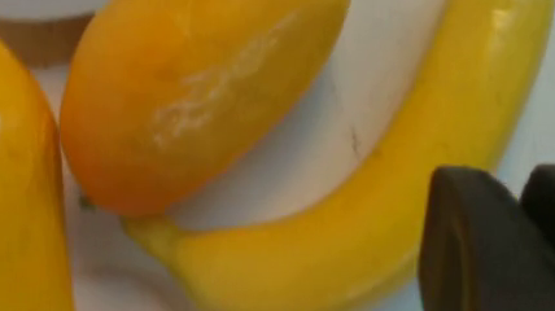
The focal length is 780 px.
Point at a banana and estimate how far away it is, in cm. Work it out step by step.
Pixel: (311, 266)
Endpoints: (199, 304), (553, 11)
Apparent size = √((553 − 199)² + (304 − 11)²) = 460 px
True size ≈ 14.4 cm
Distance from the camera = focal length × true size ÷ apparent size = 780 × 14.4 ÷ 460 = 24.4 cm
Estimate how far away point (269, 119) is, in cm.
23.8
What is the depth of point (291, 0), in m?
0.219
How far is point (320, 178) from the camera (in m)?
0.280
